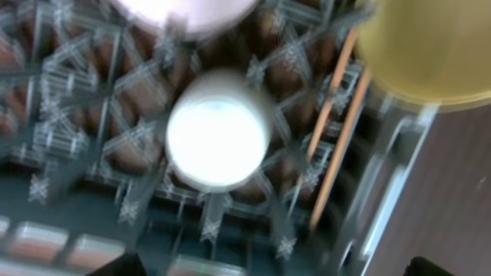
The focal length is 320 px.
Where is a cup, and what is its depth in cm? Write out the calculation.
Location: (216, 142)
Endpoints: (174, 107), (264, 157)
Size in pixels = √((264 − 174)² + (157 − 107)²) = 103 px
Actual size ≈ 5.7 cm
Depth = focal length × actual size / size in pixels = 320 × 5.7 / 103 = 17.7 cm
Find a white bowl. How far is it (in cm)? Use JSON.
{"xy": [179, 0], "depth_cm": 18.3}
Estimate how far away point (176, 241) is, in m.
0.27
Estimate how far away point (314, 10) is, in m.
0.26
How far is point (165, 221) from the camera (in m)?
0.29
